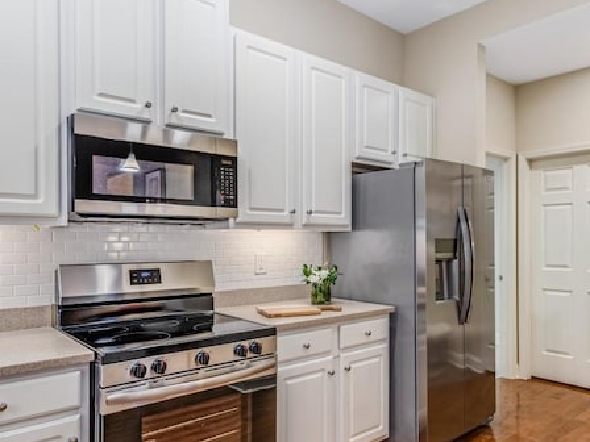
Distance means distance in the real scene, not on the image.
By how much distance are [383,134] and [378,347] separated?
1.41 m

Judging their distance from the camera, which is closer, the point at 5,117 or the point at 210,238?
the point at 5,117

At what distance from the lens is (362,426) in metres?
2.70

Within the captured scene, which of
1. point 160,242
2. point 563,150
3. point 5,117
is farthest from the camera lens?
point 563,150

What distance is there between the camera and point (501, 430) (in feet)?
10.5

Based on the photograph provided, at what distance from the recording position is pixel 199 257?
2.71 m

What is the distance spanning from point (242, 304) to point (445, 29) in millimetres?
2533

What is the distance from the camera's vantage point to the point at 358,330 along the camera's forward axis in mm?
2709

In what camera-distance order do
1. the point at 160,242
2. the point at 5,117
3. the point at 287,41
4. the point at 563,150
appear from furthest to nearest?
the point at 563,150
the point at 287,41
the point at 160,242
the point at 5,117

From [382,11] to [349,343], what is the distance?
244 cm

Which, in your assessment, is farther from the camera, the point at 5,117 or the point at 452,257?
the point at 452,257

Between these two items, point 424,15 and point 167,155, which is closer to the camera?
point 167,155

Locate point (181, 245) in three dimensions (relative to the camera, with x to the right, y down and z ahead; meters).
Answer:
(-0.60, 0.13, 2.63)

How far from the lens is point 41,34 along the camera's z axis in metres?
1.97

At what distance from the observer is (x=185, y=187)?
226 cm

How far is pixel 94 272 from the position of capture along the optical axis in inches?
87.9

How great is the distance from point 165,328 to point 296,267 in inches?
46.3

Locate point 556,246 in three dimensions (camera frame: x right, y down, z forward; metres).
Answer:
(2.34, 0.23, 4.27)

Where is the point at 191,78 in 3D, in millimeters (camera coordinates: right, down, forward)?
(-480, -664, 2346)

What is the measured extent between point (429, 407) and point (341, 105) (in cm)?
188

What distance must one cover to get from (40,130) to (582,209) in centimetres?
408

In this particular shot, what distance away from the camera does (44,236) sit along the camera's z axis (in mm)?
2226

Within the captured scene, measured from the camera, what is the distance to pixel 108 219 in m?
2.11
